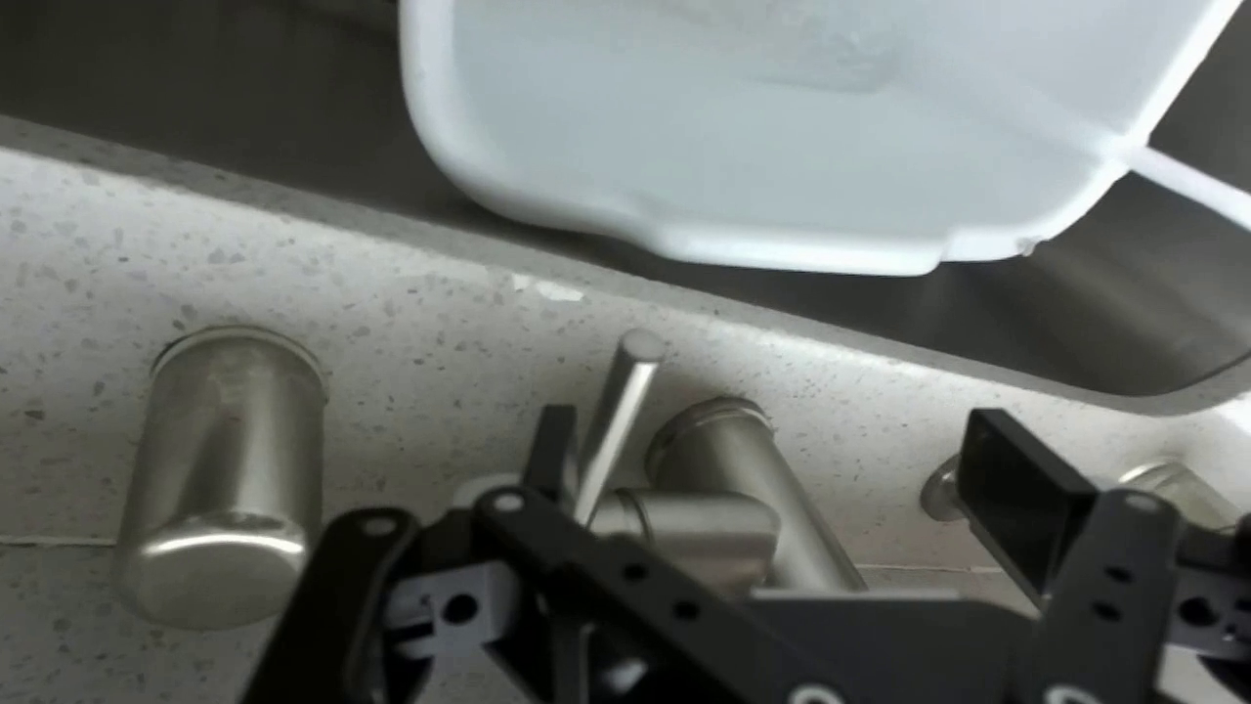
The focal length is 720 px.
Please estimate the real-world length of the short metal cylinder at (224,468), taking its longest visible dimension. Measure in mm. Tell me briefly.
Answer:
At full length, the short metal cylinder at (224,468) measures close to 78 mm.
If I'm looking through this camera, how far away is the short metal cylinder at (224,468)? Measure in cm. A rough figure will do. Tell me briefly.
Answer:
The depth of the short metal cylinder at (224,468) is 17 cm.
